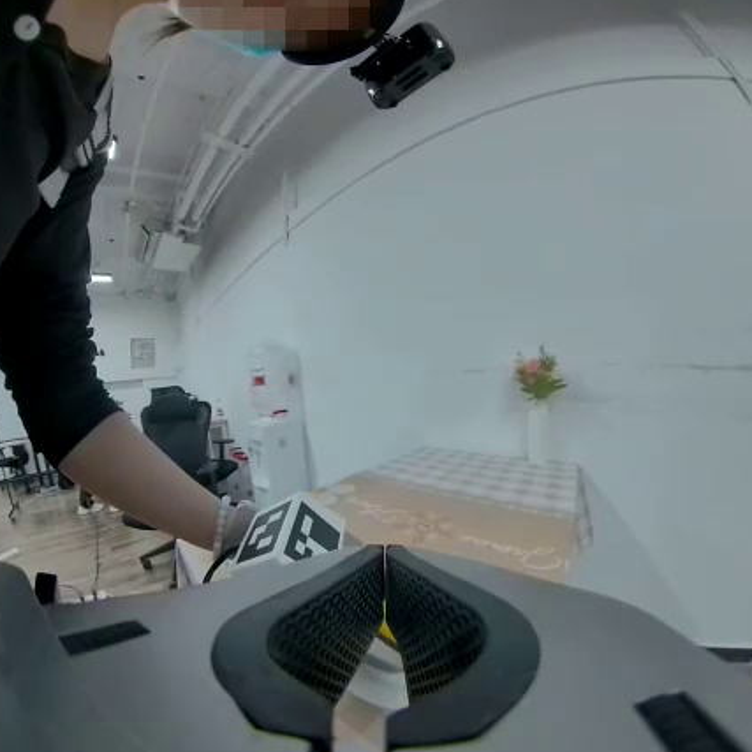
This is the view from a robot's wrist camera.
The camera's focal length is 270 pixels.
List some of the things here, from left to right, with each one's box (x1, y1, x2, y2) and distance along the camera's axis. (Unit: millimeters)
black office chair: [123, 387, 236, 571], 1435 mm
checkered tablecloth: [370, 447, 583, 516], 587 mm
white vase: [525, 400, 549, 463], 741 mm

